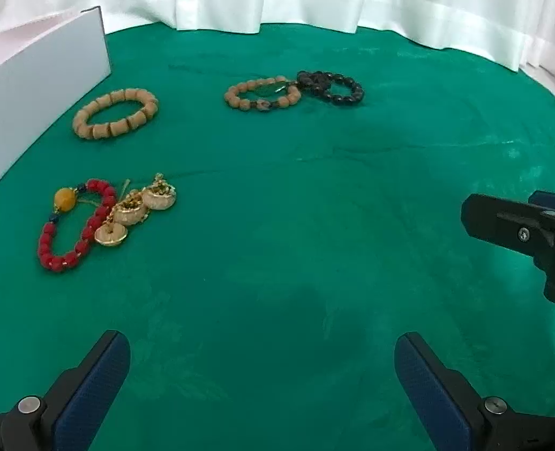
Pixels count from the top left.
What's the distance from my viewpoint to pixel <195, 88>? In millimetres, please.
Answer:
334 mm
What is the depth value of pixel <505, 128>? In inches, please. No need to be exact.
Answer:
13 in
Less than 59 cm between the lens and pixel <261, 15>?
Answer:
yes
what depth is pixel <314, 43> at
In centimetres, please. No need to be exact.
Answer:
45 cm
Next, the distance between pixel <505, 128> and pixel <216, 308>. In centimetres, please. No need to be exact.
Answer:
40 cm
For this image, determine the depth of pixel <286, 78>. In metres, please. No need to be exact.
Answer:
0.36 m
